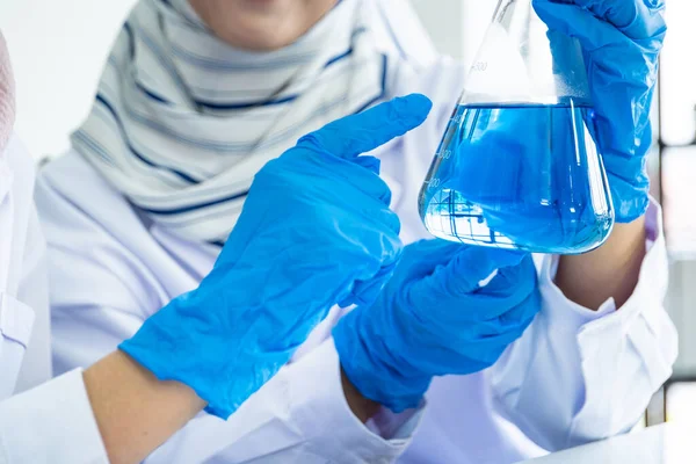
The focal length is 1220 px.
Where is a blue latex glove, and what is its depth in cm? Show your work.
Pixel: (284, 262)
Edge pixels: (185, 383), (423, 98)
Apparent size = √((423 - 185)² + (383 - 98)²) = 371 px
Physical size ≈ 21.5 cm
Distance from the camera = focal length × physical size / apparent size = 1220 × 21.5 / 371 = 70.7 cm
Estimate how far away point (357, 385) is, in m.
0.85
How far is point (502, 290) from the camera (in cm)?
77.2
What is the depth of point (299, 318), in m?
0.71
